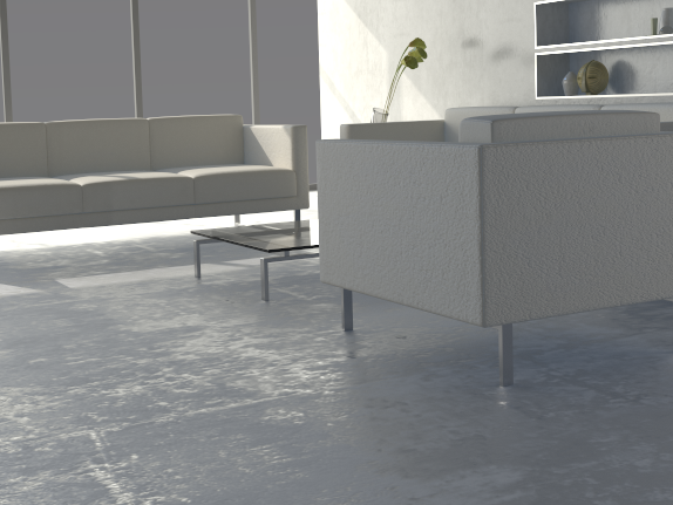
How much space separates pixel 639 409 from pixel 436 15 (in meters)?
3.90

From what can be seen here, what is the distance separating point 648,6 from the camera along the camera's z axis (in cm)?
485

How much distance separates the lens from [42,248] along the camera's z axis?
5295mm

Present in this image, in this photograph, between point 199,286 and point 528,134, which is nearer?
point 528,134

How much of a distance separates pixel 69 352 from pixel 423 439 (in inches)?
50.2

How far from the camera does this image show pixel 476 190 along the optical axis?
2490 millimetres

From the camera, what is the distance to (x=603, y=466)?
204 cm

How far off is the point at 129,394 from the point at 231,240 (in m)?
1.45

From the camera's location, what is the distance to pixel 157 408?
246 centimetres

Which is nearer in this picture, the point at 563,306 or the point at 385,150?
the point at 563,306

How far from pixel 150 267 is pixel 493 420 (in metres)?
2.56

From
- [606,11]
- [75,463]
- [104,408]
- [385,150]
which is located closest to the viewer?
[75,463]

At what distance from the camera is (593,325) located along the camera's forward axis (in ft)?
10.7

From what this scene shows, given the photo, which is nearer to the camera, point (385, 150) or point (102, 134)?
point (385, 150)

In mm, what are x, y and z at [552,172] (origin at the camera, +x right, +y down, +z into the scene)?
(529, -197, 2580)

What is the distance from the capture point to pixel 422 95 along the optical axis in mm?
6101

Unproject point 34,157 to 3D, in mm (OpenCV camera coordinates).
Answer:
(-1561, -489, 5275)

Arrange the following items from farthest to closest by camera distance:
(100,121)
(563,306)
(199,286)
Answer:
(100,121), (199,286), (563,306)

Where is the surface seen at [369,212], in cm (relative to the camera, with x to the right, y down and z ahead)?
(9, -11, 291)

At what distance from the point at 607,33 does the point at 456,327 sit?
244cm

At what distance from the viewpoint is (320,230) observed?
3.16 m

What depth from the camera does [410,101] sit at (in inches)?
245

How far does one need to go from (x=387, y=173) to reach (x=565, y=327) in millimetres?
820
